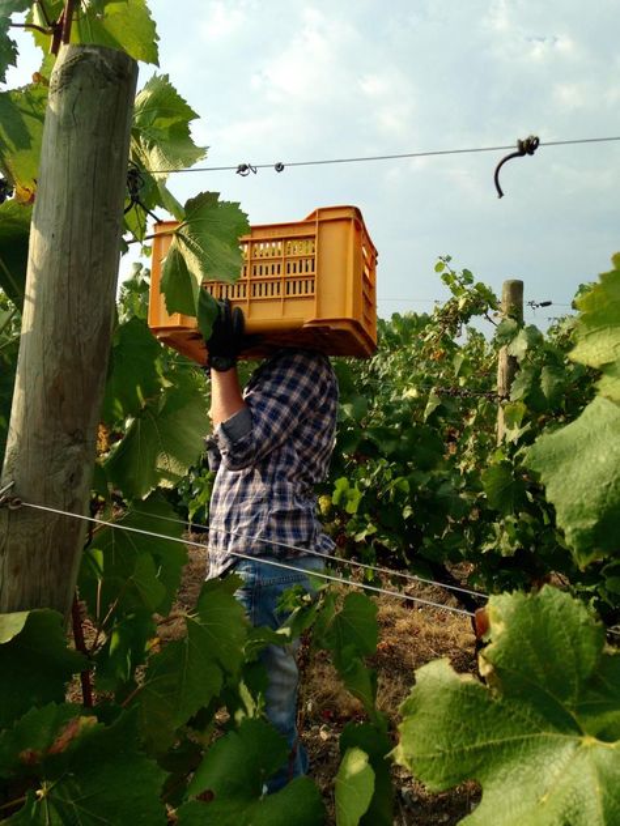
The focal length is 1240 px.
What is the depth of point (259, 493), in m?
2.988
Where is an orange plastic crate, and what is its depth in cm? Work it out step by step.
Position in the image: (288, 288)
Opposite edges: (149, 309), (374, 275)
Size in the image = √((374 − 149)² + (309 − 275)²) = 228 px
Real size ≈ 53.3 cm
Depth = focal length × real size ÷ size in the image = 1240 × 53.3 ÷ 228 = 289.9 cm
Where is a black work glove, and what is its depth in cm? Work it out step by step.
Position in the image: (225, 337)
Opposite edges: (220, 371), (229, 301)
Size in the image = √((229 − 220)² + (371 − 301)²) = 71 px
Real size ≈ 16.8 cm
Depth = focal length × real size ÷ size in the image = 1240 × 16.8 ÷ 71 = 293.4 cm
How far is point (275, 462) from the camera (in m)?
3.020
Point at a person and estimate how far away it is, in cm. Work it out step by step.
Position in the image: (270, 494)
Opposite edges: (238, 310), (281, 784)
Size in the image = √((281 − 238)² + (784 − 310)²) = 476 px
Real size ≈ 115.5 cm
Depth = focal length × real size ÷ size in the image = 1240 × 115.5 ÷ 476 = 300.9 cm
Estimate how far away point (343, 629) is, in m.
2.245
